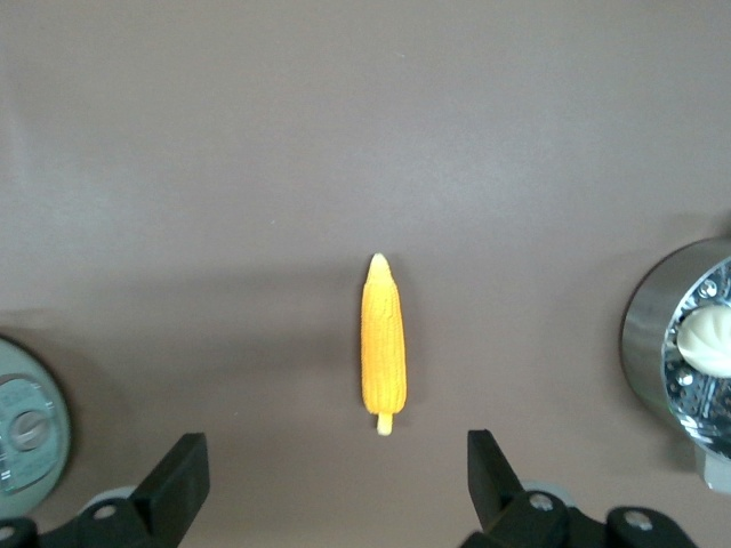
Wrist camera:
How far are the gripper fingertips from the corn in metres? Number only. 0.323
